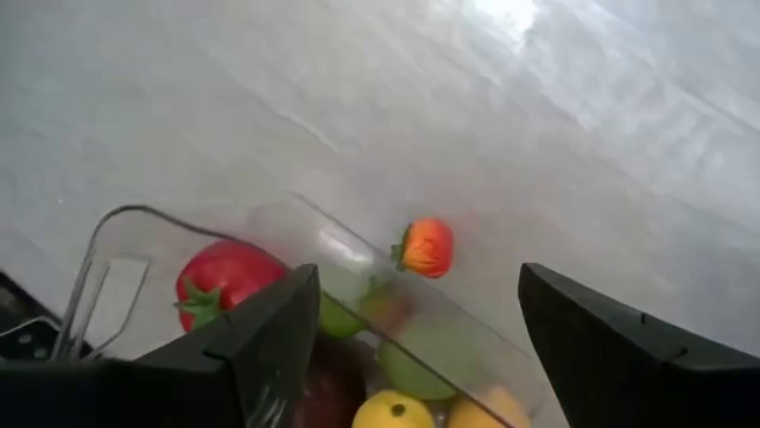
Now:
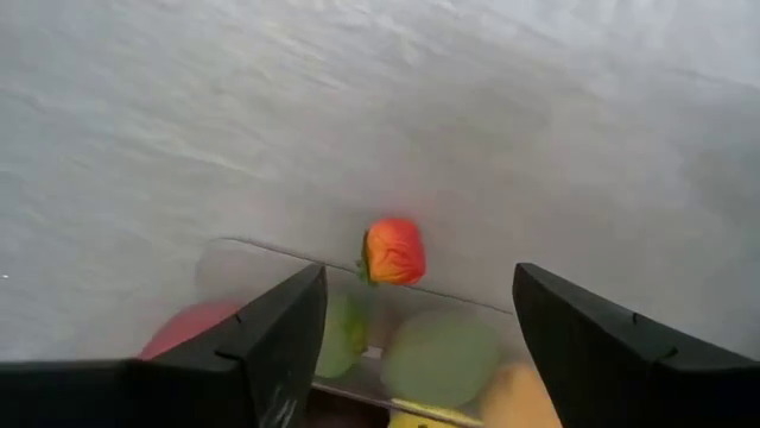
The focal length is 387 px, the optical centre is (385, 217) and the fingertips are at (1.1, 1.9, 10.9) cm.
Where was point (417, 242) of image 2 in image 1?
[449, 243]
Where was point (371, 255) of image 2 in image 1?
[410, 240]
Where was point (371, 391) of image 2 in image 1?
[361, 365]
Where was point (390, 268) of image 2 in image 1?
[421, 255]
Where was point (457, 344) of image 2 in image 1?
[453, 344]
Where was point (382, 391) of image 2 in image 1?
[371, 368]
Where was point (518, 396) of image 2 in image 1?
[489, 409]
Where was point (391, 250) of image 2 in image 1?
[428, 240]
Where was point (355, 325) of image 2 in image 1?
[370, 302]
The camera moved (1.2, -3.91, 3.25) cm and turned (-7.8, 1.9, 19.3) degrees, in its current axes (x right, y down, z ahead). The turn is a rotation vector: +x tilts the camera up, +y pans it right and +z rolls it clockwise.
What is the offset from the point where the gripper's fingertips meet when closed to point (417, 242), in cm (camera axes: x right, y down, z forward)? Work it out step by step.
In image 1: (449, 243)
Lens distortion: small
Without the rotation = (449, 243) rotated by (7.8, -1.9, -19.3) degrees = (432, 171)
Shift in y = 171 - 242 = -71 px
Pixels from centre = 171 - 217 = -46 px
Depth = (focal length * move down - pixels from centre * move ahead) / shift = (387 * (-3.91) - (-46) * 3.25) / (-71) = (-1513.17 - (-149.5)) / (-71) = -1363.67 / (-71) = 19.2 cm
Right of the camera = (x - centre x) * depth / focal length = (417 - 385) * 19.2 / 387 = 1.6 cm
Down from the camera = (y - centre y) * depth / focal length = (242 - 217) * 19.2 / 387 = 1.2 cm
From the fingertips = (right, down, depth) - fingertips = (1.6, 1.2, 19.2) - (1.1, 1.9, 10.9) = (0.5, -0.7, 8.3) cm
Between the fingers? no
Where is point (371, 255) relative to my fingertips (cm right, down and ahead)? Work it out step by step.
In image 1: (410, 240)
Lens distortion: small
Without the rotation = (410, 240) rotated by (7.8, -1.9, -19.3) degrees = (395, 181)
Shift in y = 181 - 255 = -74 px
Pixels from centre = 181 - 217 = -36 px
Depth = (focal length * move down - pixels from centre * move ahead) / shift = (387 * (-3.91) - (-36) * 3.25) / (-74) = (-1513.17 - (-117)) / (-74) = -1396.17 / (-74) = 18.9 cm
Right of the camera = (x - centre x) * depth / focal length = (371 - 385) * 18.9 / 387 = -0.7 cm
Down from the camera = (y - centre y) * depth / focal length = (255 - 217) * 18.9 / 387 = 1.9 cm
From the fingertips = (right, down, depth) - fingertips = (-0.7, 1.9, 18.9) - (1.1, 1.9, 10.9) = (-1.8, 0.0, 8.0) cm
Between the fingers? no
